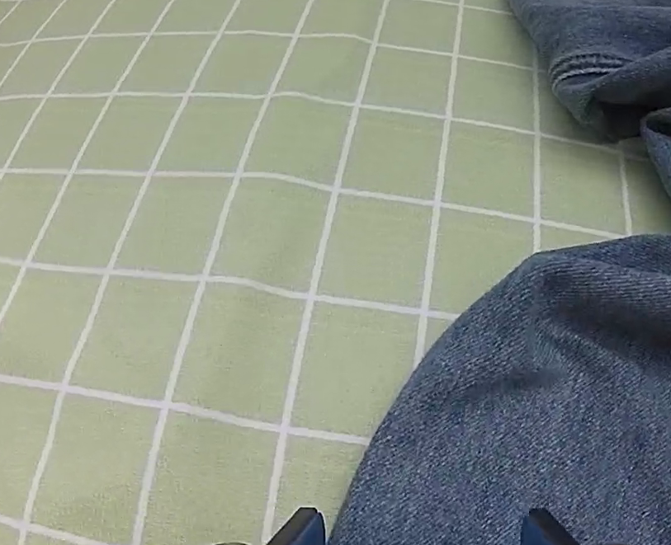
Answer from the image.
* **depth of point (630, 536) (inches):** 6.4
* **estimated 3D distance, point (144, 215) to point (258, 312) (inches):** 2.6
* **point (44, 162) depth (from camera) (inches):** 10.1
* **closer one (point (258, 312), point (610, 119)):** point (258, 312)
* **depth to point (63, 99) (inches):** 11.0
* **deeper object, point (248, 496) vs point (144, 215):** point (144, 215)
